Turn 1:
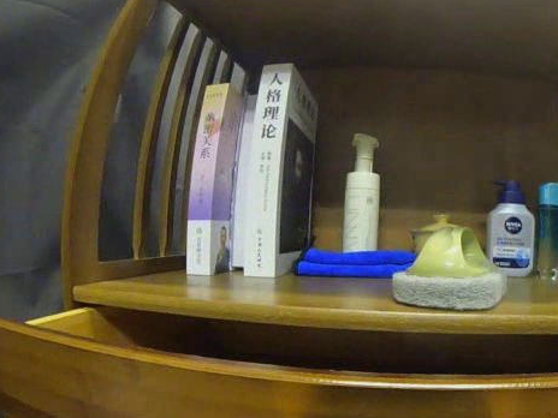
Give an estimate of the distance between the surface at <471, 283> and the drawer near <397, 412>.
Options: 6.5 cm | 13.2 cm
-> 13.2 cm
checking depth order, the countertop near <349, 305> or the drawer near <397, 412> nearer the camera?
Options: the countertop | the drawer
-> the drawer
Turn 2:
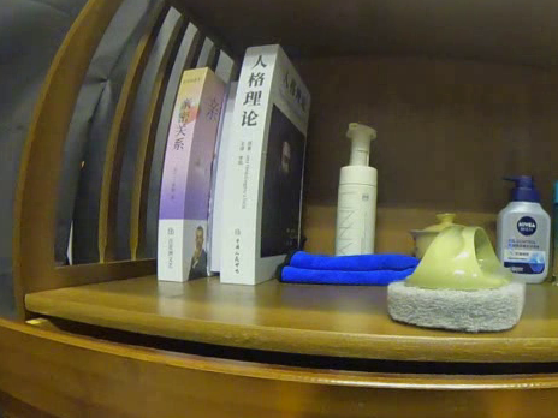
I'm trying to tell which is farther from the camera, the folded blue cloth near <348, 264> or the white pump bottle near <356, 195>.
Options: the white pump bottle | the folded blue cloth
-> the white pump bottle
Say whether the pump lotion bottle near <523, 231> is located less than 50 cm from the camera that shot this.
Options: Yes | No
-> Yes
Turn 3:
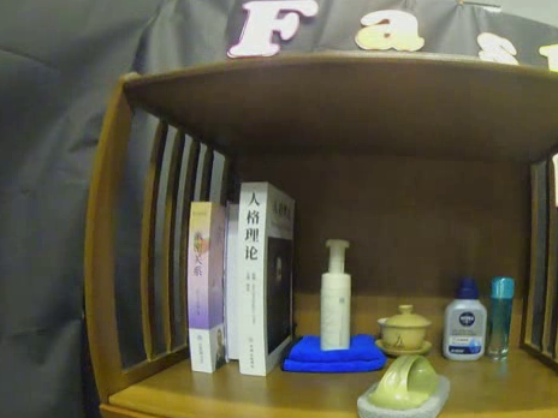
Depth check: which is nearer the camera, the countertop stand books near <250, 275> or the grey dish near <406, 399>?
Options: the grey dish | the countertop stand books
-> the grey dish
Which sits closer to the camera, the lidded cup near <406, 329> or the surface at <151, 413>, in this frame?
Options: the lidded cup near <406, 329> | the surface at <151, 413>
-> the surface at <151, 413>
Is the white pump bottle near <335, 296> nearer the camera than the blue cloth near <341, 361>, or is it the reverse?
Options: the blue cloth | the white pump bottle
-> the blue cloth
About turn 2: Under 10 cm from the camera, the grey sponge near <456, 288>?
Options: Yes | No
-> No
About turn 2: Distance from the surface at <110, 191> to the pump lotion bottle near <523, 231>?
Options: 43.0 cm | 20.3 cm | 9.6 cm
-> 43.0 cm
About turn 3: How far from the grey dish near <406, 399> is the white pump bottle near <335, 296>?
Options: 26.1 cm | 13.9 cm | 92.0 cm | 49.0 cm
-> 26.1 cm
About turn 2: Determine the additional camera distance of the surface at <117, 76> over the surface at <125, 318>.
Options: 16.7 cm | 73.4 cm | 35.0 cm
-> 73.4 cm
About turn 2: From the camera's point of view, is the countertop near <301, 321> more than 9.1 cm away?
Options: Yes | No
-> Yes
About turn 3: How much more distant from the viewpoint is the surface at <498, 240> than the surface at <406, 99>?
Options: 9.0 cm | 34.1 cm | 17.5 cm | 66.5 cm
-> 17.5 cm
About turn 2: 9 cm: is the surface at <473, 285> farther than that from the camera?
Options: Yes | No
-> Yes
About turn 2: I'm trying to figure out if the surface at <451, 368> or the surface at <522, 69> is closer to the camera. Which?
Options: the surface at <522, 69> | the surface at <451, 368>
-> the surface at <451, 368>
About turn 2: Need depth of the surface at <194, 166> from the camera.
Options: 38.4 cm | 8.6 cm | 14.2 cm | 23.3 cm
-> 38.4 cm
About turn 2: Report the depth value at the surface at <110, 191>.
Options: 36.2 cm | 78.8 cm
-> 36.2 cm
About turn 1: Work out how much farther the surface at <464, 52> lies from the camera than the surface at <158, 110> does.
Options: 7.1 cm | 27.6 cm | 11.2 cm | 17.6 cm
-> 7.1 cm
